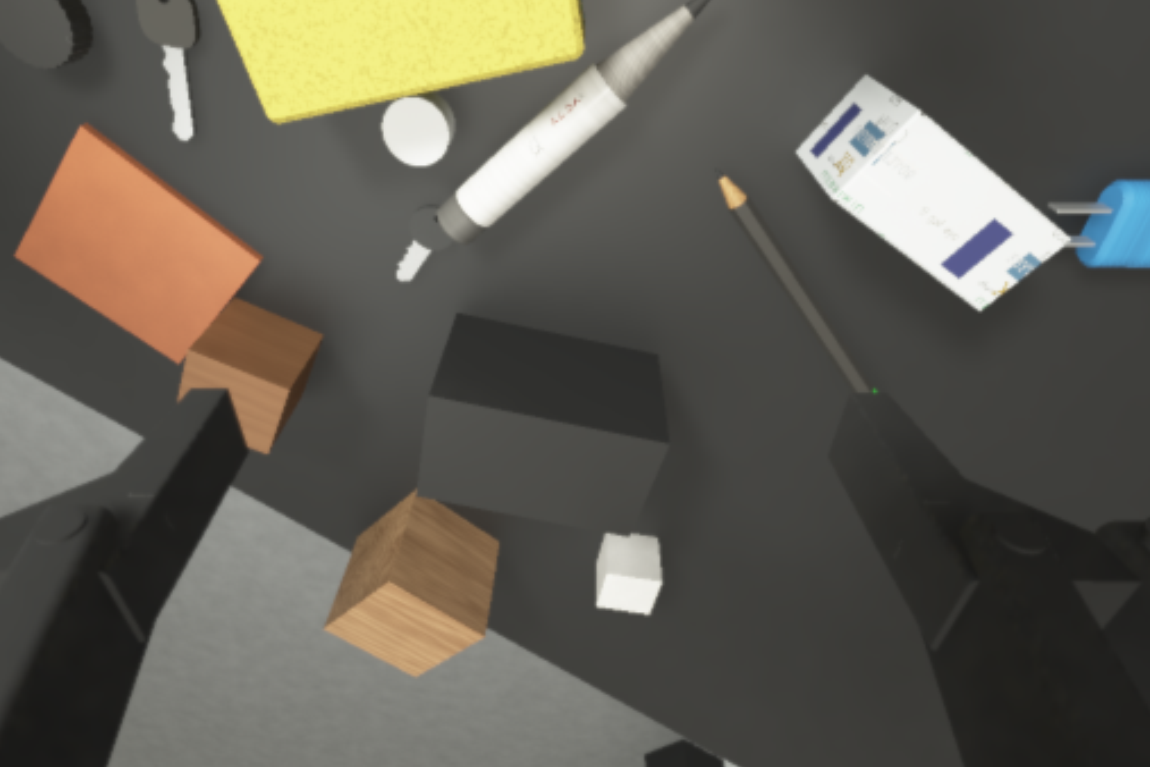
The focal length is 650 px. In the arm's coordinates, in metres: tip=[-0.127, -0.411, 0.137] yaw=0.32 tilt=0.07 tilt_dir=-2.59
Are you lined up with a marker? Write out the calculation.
Marker: at (561, 128)
Going straight down, the gripper lands at: (572, 118)
Offset right in the picture ≈ -0.003 m
Offset up in the picture ≈ -0.004 m
Picture right, in the arm's axes = (cos(yaw), sin(yaw)) = (cos(0.32), sin(0.32)) = (0.949, 0.315)
Picture up, in the arm's axes = (-sin(yaw), cos(yaw)) = (-0.315, 0.949)
Move = offset right × picture right + offset up × picture up = -0.003 × (0.949, 0.315) + (-0.004) × (-0.315, 0.949) = (-0.002, -0.005) m
Goal = tip + move = (-0.127, -0.411) + (-0.002, -0.005) = (-0.129, -0.416) m
Length of the move = √((-0.002)² + (-0.005)²) = 0.005 m
Lined up (within 0.02 m)? 0.005 < 0.02, so yes
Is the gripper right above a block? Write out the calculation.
Block: at (543, 425)
Going straight down, the gripper lands at: (572, 118)
Offset right in the picture ≈ -0.006 m
Offset up in the picture ≈ -0.100 m
Picture right, in the arm's axes = (cos(yaw), sin(yaw)) = (cos(0.32), sin(0.32)) = (0.949, 0.315)
Picture up, in the arm's axes = (-sin(yaw), cos(yaw)) = (-0.315, 0.949)
Move = offset right × picture right + offset up × picture up = -0.006 × (0.949, 0.315) + (-0.100) × (-0.315, 0.949) = (0.026, -0.097) m
Goal = tip + move = (-0.127, -0.411) + (0.026, -0.097) = (-0.101, -0.508) m
Length of the move = √(0.026² + (-0.097)²) = 0.100 m
Lined up (within 0.02 m)? 0.100 ≥ 0.02, so no
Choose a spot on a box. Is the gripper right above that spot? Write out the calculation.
Box: at (928, 194)
Going straight down, the gripper lands at: (572, 118)
Offset right in the picture ≈ 0.108 m
Offset up in the picture ≈ -0.012 m
Picture right, in the arm's axes = (cos(yaw), sin(yaw)) = (cos(0.32), sin(0.32)) = (0.949, 0.315)
Picture up, in the arm's axes = (-sin(yaw), cos(yaw)) = (-0.315, 0.949)
Move = offset right × picture right + offset up × picture up = 0.108 × (0.949, 0.315) + (-0.012) × (-0.315, 0.949) = (0.106, 0.023) m
Goal = tip + move = (-0.127, -0.411) + (0.106, 0.023) = (-0.021, -0.388) m
Length of the move = √(0.106² + 0.023²) = 0.108 m
Lined up (within 0.02 m)? 0.108 ≥ 0.02, so no
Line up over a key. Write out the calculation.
Key: at (423, 241)
Going straight down, the gripper lands at: (572, 118)
Offset right in the picture ≈ -0.060 m
Offset up in the picture ≈ -0.054 m
Picture right, in the arm's axes = (cos(yaw), sin(yaw)) = (cos(0.32), sin(0.32)) = (0.949, 0.315)
Picture up, in the arm's axes = (-sin(yaw), cos(yaw)) = (-0.315, 0.949)
Move = offset right × picture right + offset up × picture up = -0.060 × (0.949, 0.315) + (-0.054) × (-0.315, 0.949) = (-0.040, -0.070) m
Goal = tip + move = (-0.127, -0.411) + (-0.040, -0.070) = (-0.167, -0.481) m
Length of the move = √((-0.040)² + (-0.070)²) = 0.081 m
Lined up before the move (within 0.02 m)? 0.081 ≥ 0.02, so no
